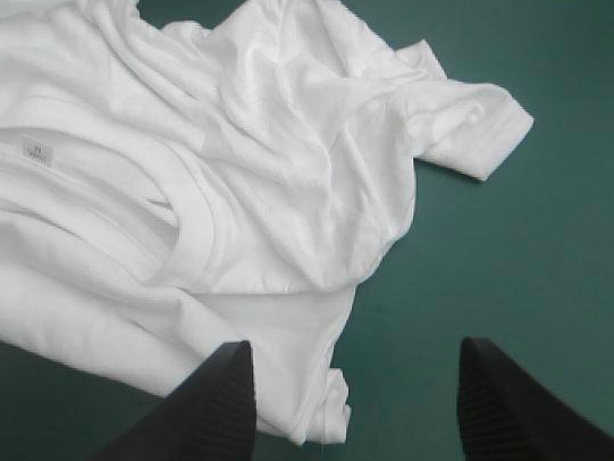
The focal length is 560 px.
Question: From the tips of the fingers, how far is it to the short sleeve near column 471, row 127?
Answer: 24.2 cm

